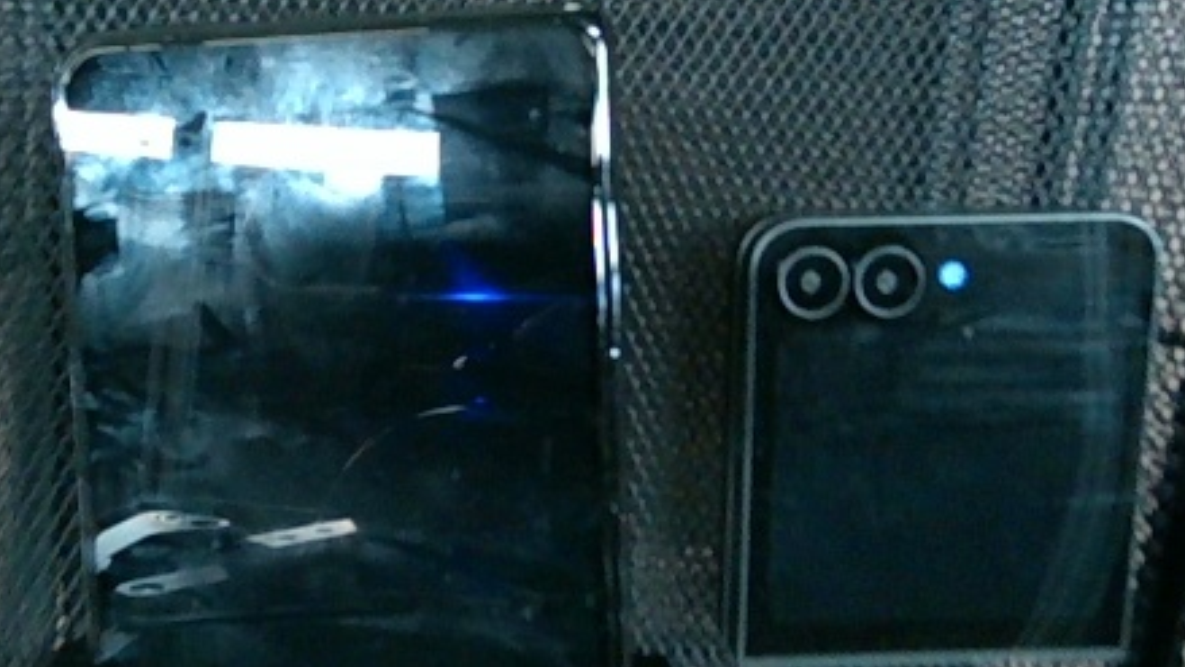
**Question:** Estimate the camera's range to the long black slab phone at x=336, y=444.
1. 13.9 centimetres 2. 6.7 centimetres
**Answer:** 1. 13.9 centimetres

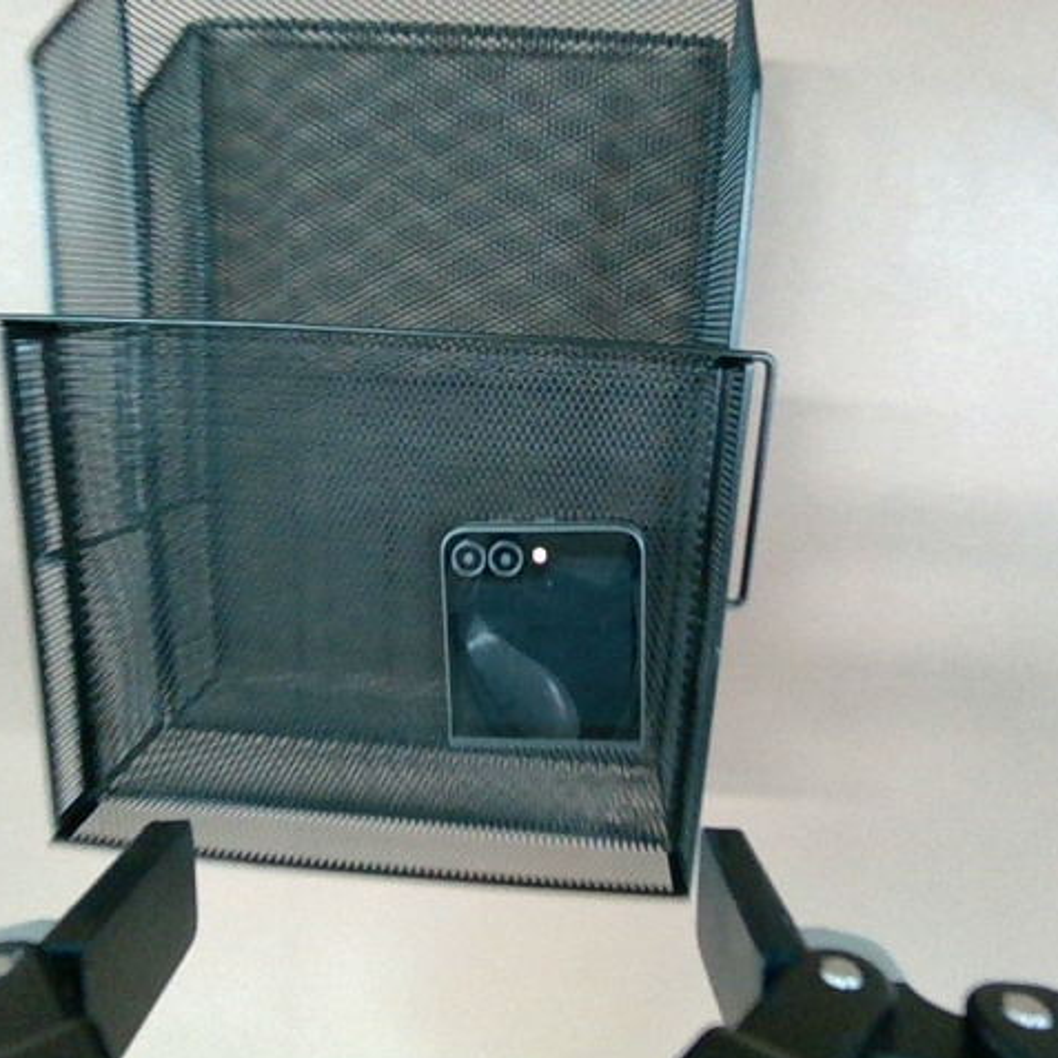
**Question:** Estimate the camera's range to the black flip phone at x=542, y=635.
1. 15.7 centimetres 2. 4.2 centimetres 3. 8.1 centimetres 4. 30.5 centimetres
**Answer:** 4. 30.5 centimetres

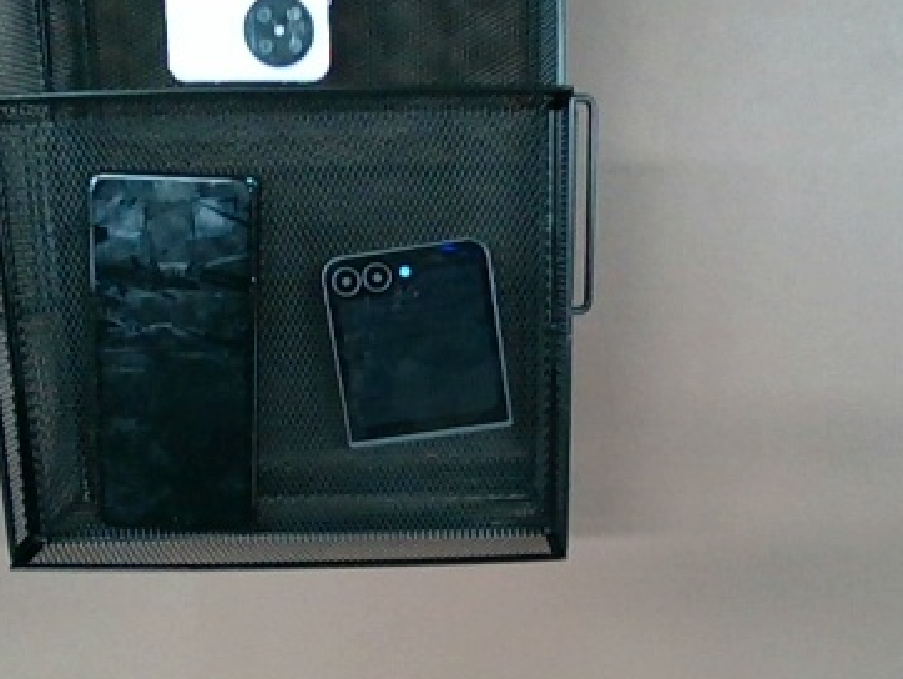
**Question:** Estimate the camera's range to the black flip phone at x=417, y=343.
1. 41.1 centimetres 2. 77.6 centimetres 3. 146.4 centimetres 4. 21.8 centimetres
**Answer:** 1. 41.1 centimetres

